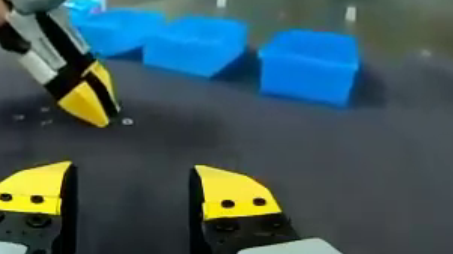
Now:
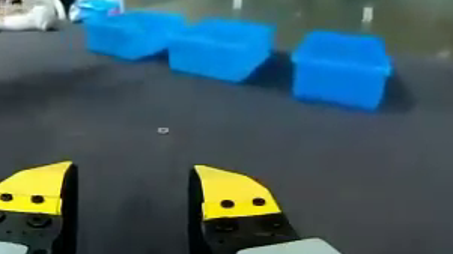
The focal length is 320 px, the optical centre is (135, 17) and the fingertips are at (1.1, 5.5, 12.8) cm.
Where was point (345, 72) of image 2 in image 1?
[314, 69]
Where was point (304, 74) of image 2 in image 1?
[271, 70]
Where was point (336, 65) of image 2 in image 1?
[305, 61]
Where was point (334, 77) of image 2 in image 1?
[303, 73]
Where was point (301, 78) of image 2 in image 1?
[268, 74]
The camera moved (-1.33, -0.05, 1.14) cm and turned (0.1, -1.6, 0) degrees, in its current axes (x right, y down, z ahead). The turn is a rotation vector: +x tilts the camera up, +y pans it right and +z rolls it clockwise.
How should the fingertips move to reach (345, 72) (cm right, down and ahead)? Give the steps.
Match in image 1: (314, 69)
Lens distortion: too large to triangulate
Estimated depth ≈ 28.7 cm
Right of the camera ≈ 22.7 cm
Down from the camera ≈ 6.0 cm
From the fingertips = (right, down, depth) - fingertips = (22.7, 6.0, 28.7) - (1.1, 5.5, 12.8) = (21.6, 0.5, 15.9) cm
Is that point where the fingertips would close? no
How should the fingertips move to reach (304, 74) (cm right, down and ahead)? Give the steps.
Match in image 1: (271, 70)
Lens distortion: too large to triangulate
Estimated depth ≈ 31.9 cm
Right of the camera ≈ 19.1 cm
Down from the camera ≈ 6.4 cm
From the fingertips = (right, down, depth) - fingertips = (19.1, 6.4, 31.9) - (1.1, 5.5, 12.8) = (18.0, 0.9, 19.1) cm
Is that point where the fingertips would close? no
